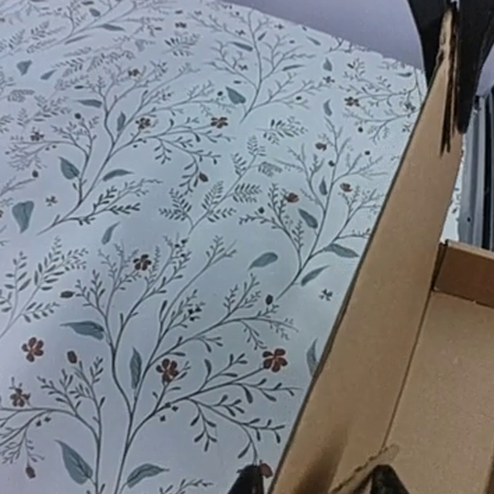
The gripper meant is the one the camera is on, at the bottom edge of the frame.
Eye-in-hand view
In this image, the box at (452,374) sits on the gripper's right.
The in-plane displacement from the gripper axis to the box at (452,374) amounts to 0.08 m right and 0.10 m down.
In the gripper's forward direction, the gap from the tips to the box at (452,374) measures 0.15 m.
